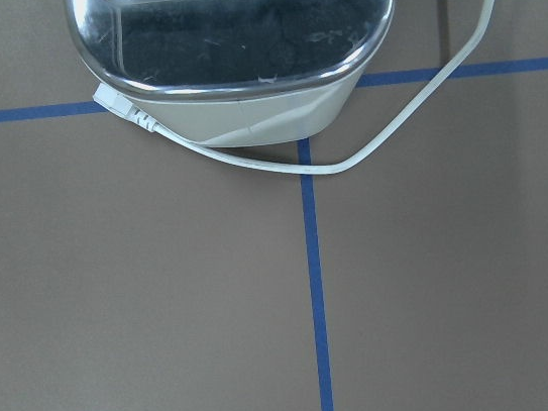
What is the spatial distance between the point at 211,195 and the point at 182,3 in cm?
20.6

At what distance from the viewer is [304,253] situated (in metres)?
0.398

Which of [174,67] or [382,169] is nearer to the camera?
[174,67]

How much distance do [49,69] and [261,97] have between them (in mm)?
272

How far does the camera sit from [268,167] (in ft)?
1.285

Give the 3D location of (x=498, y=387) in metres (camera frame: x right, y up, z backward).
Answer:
(0.188, -0.153, -0.392)

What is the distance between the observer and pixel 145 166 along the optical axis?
1.323 feet

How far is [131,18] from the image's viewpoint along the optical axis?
214mm

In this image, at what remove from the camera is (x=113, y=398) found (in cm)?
40.0

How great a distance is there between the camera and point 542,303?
39.2cm

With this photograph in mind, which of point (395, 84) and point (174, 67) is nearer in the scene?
point (174, 67)

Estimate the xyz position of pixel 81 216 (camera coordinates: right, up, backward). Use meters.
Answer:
(-0.167, -0.010, -0.404)

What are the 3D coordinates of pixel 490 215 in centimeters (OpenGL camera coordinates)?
(18.2, -0.9, -39.5)

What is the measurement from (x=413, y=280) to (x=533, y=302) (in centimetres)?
10.2

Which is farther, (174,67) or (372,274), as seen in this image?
(372,274)

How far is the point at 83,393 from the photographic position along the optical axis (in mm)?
401

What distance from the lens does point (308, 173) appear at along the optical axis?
1.289ft

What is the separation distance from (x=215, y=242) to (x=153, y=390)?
0.452 ft

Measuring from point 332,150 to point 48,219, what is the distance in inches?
9.92

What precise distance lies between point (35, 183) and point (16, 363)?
0.158m

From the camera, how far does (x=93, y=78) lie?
1.331 feet
